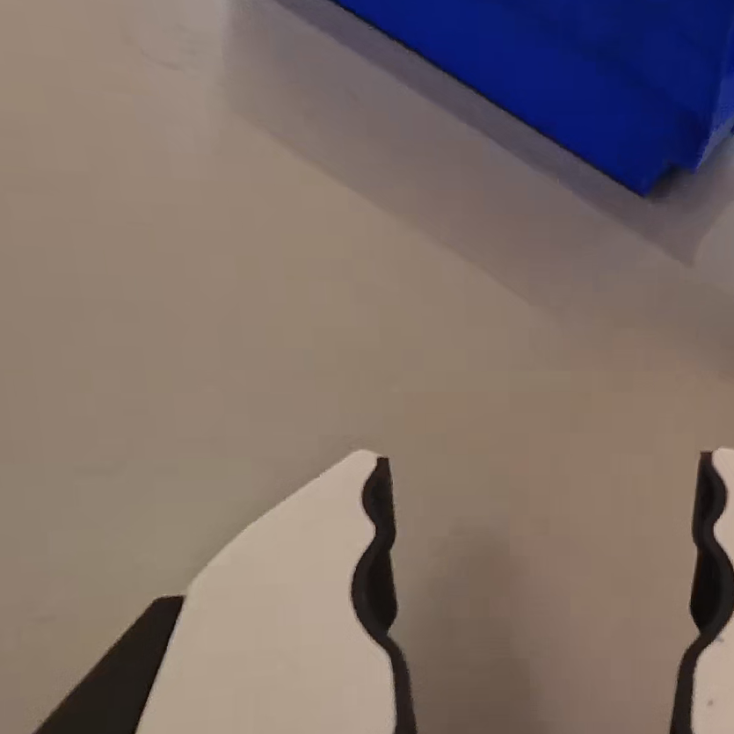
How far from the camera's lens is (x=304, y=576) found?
0.314 ft

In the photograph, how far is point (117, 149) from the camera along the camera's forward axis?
33.3cm

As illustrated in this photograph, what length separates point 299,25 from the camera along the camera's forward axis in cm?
42.0

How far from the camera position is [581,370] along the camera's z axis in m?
0.280
